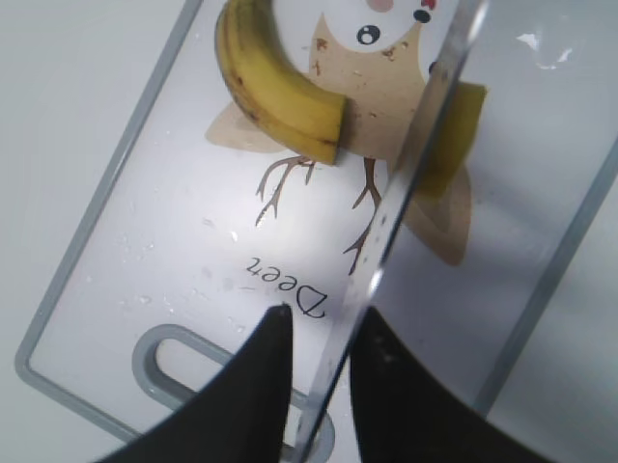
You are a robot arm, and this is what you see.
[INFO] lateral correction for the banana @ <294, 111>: Left: 1.0 centimetres.
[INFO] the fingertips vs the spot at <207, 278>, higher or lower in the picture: Lower.
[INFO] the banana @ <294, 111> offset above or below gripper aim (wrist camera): Up: 4.3 centimetres.
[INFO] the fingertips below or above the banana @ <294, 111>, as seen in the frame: Below.
